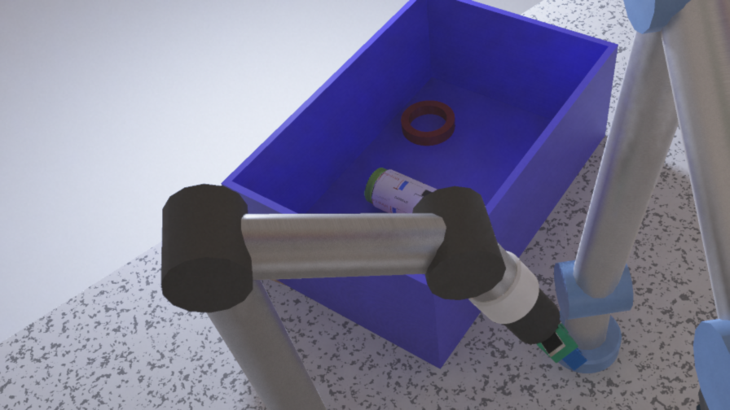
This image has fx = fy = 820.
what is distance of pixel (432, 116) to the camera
1.68 meters
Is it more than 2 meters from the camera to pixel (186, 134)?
yes
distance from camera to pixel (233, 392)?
1.31 meters
